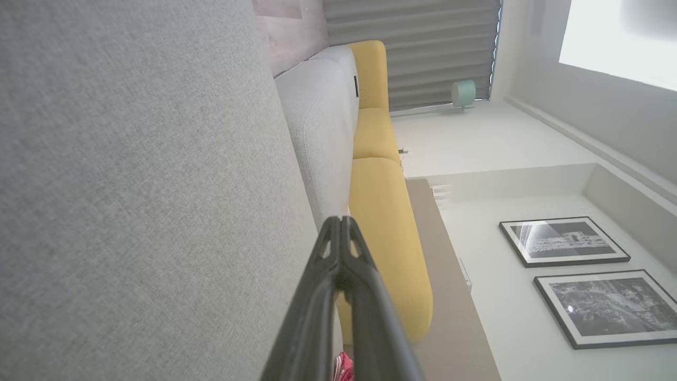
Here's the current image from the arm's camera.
**Work out how far pixel [446, 218] is from the camera's viewpoint.**
It's about 200.5 cm away.

**what is distance between pixel [446, 218] and pixel [559, 366]**
Straight line: 111.5 cm.

**Please identify which of pixel [227, 160] and pixel [394, 26] is nearest the camera.**
Pixel [227, 160] is nearer the lens.

**Pixel [394, 26] from pixel [227, 160], distance?**
Straight line: 376.4 cm.

